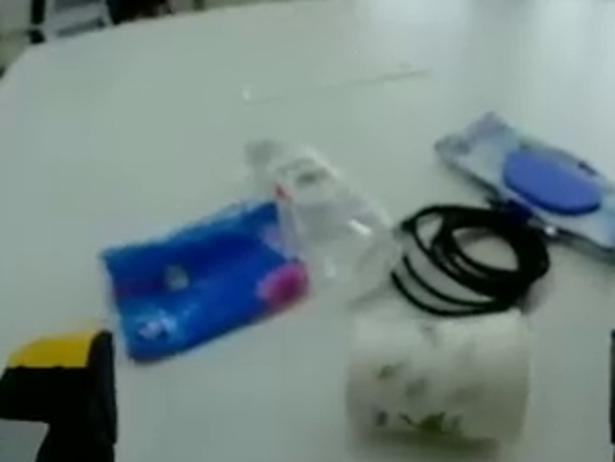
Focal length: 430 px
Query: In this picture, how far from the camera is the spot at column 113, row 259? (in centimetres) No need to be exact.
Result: The depth is 25 cm.
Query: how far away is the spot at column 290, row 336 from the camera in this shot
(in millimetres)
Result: Its depth is about 267 mm.
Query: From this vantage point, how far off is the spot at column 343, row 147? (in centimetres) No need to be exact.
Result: 44 cm.
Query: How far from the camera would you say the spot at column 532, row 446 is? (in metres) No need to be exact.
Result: The depth is 0.19 m.
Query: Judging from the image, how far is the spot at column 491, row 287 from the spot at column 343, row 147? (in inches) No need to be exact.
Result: Around 9 in, point to point.
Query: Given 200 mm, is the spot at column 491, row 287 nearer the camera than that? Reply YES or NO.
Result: NO
